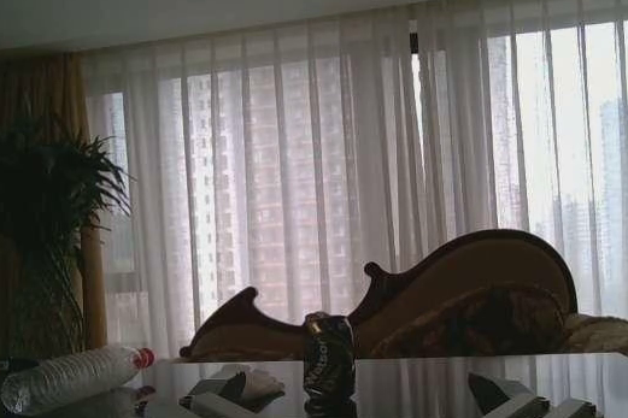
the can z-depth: 21.0 in.
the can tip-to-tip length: 3.7 in.
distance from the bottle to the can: 12.9 in.
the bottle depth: 22.8 in.
